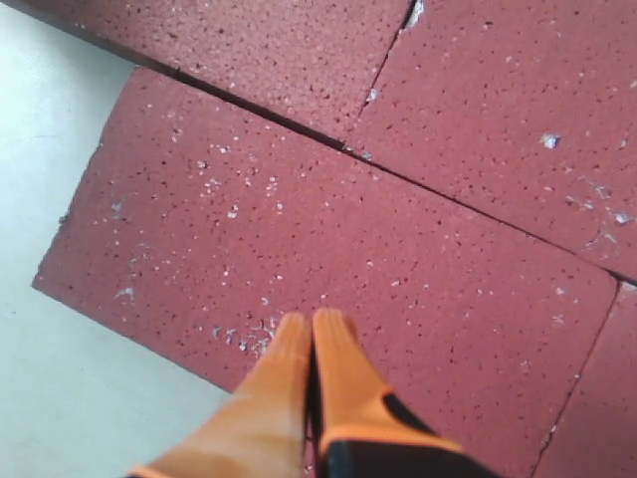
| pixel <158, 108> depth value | 0.235 m. |
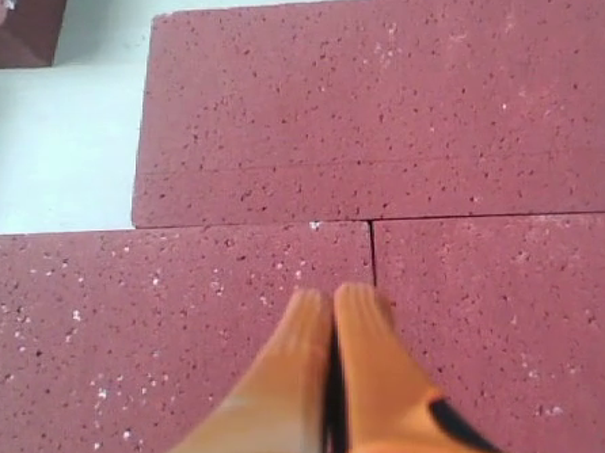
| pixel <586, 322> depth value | 0.270 m. |
